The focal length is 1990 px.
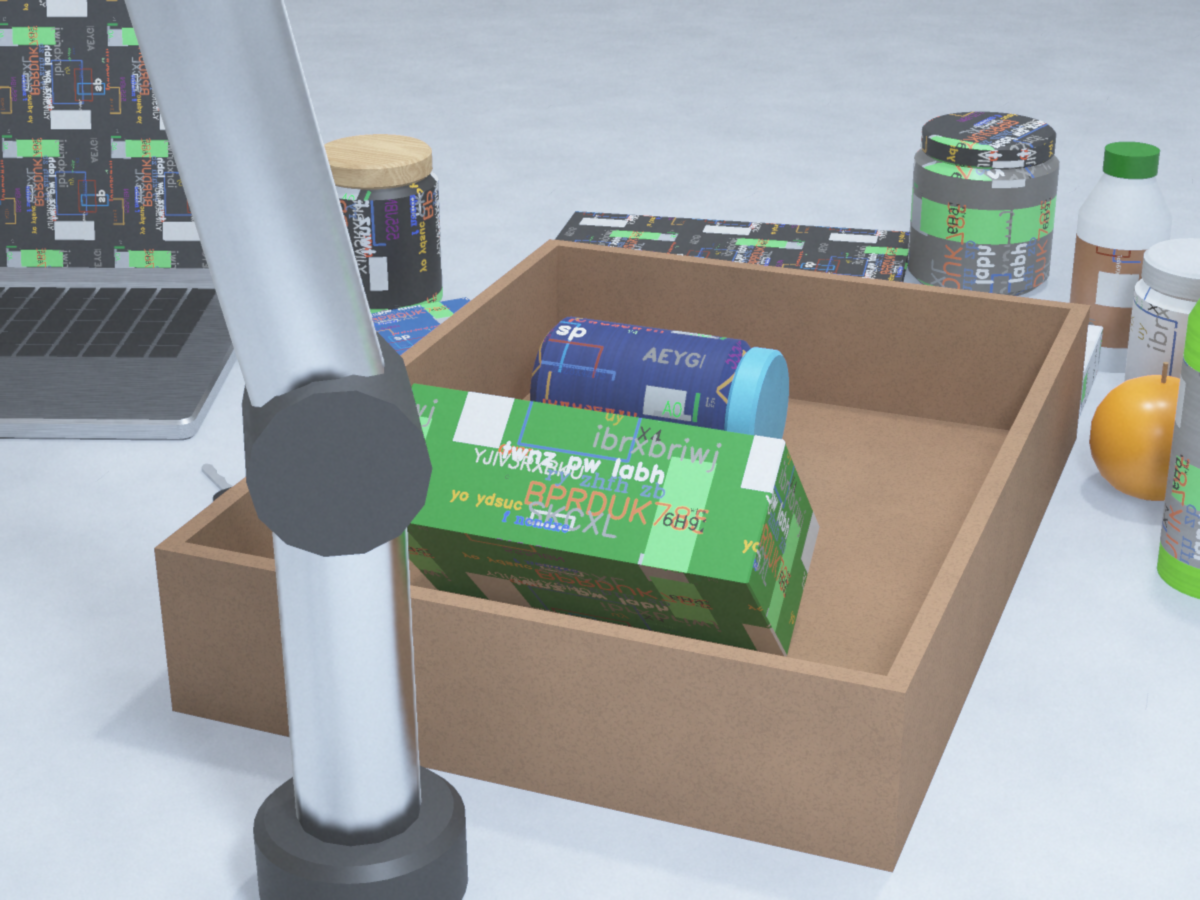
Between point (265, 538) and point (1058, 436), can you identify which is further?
point (1058, 436)

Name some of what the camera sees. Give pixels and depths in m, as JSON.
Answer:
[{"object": "jar", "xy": [390, 217], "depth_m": 1.172}]

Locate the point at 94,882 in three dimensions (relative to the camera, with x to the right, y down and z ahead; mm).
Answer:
(-180, 154, 708)

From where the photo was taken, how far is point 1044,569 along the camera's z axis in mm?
916

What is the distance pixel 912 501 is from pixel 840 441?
76 millimetres

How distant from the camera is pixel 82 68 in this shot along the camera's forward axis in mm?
1221

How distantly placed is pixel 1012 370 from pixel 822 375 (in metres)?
0.103

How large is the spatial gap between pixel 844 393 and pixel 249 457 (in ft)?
1.764

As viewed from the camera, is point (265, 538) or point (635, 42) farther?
point (635, 42)

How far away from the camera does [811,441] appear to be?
1039mm

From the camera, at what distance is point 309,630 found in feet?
2.084

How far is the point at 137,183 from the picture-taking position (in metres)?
1.230

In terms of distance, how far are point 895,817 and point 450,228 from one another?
2.481 feet

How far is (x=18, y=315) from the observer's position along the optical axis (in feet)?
3.891

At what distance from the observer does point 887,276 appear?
4.088ft

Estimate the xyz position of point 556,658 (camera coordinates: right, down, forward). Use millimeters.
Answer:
(-16, 76, 727)

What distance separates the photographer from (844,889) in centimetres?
70.1

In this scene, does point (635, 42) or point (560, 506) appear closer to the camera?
point (560, 506)
